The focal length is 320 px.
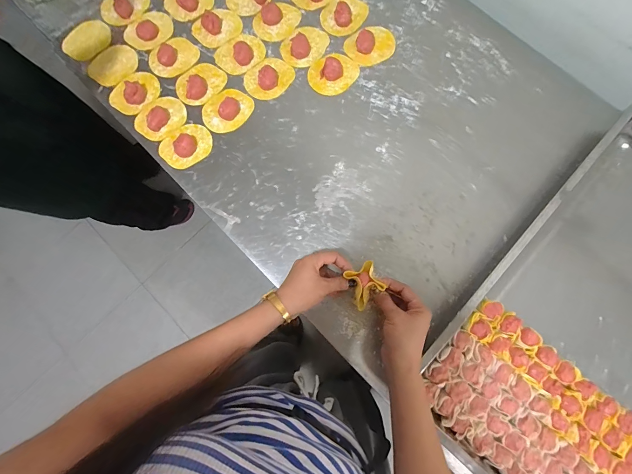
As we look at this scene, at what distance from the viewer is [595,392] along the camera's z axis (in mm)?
422

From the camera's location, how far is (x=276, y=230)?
1.677 ft

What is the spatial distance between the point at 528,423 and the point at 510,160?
0.386 m

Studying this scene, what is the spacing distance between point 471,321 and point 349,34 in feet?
1.722

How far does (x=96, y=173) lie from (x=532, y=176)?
115.7 centimetres

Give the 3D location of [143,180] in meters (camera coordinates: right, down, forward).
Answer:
(-0.635, -0.208, 1.171)

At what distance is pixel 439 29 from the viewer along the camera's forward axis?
576 millimetres

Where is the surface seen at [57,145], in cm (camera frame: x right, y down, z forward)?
(-67.3, -23.8, 82.8)

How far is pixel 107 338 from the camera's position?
1239 millimetres

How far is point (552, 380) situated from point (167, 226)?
129.8 centimetres

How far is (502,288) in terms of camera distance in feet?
1.576

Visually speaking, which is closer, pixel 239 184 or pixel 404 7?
pixel 239 184

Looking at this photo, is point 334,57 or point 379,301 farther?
point 334,57

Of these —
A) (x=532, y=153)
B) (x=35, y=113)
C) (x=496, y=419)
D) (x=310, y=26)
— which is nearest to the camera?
(x=496, y=419)

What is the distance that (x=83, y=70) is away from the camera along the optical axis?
22.41 inches

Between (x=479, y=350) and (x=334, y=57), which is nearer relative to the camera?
(x=479, y=350)

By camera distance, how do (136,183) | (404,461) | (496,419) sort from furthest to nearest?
(136,183) > (496,419) > (404,461)

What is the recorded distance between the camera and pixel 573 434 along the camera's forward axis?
0.413 m

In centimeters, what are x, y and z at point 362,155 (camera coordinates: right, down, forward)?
(7.8, -13.6, 53.4)

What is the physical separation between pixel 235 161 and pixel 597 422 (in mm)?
632

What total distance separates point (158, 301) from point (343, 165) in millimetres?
1082

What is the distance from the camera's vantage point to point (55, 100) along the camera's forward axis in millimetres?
750

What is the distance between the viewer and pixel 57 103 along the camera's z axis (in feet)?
2.500
